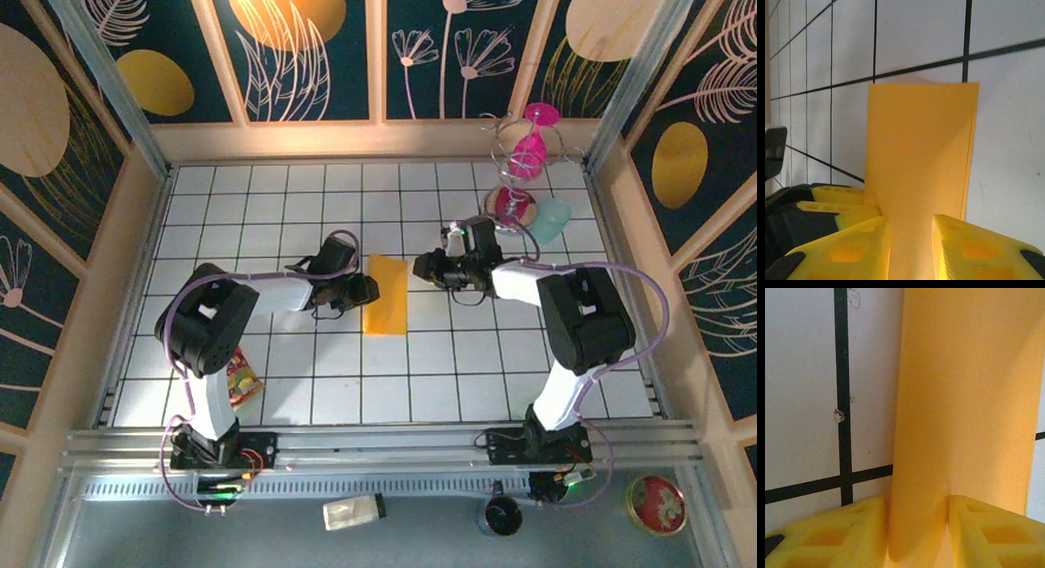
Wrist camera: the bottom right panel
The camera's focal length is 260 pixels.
The axial distance from the jaws to the paper located at 971,386 is 1.2 inches.
Measured sideways from the fingers, the position of the paper located at 971,386 is 0.9 inches to the right.
In the gripper's frame, the paper located at 971,386 sits relative to its pointing line, up or down, at 1.4 inches up.
